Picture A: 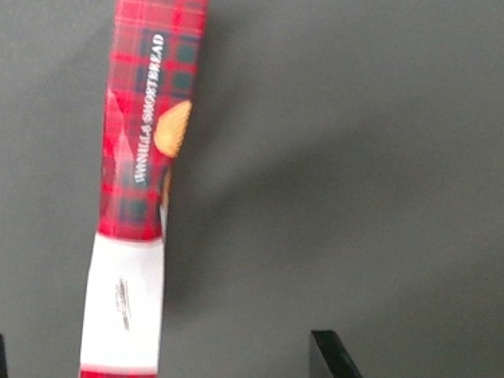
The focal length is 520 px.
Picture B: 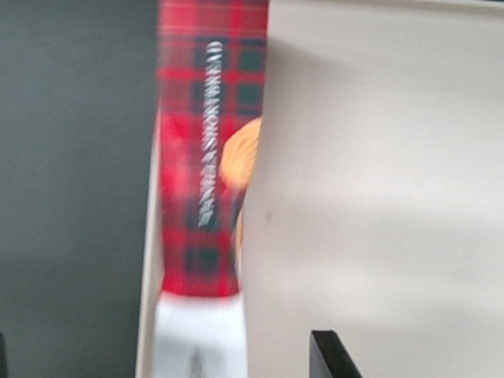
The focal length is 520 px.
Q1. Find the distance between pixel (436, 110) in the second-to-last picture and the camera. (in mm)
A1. 370

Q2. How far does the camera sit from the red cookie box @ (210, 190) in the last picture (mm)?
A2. 191

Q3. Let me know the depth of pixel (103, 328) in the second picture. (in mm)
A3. 303

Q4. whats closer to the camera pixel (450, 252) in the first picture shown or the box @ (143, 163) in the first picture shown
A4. box @ (143, 163) in the first picture shown

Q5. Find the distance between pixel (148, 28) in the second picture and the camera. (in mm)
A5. 284

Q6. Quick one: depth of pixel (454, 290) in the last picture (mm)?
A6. 321

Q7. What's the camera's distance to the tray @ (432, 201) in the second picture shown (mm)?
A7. 313

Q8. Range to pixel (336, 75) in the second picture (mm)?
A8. 298

